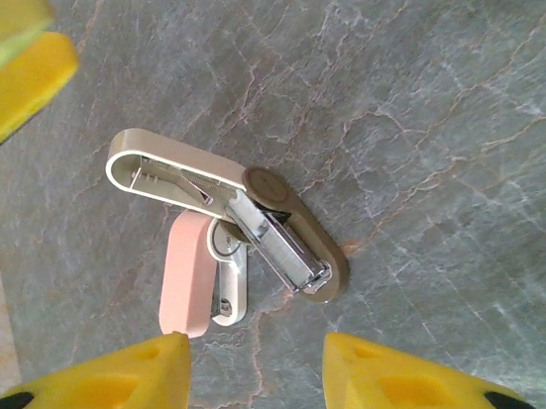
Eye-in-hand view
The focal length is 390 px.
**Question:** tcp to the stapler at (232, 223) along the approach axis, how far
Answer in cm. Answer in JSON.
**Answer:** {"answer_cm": 9.0}

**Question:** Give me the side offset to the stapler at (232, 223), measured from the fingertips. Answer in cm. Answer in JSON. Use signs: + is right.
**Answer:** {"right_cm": -1.1}

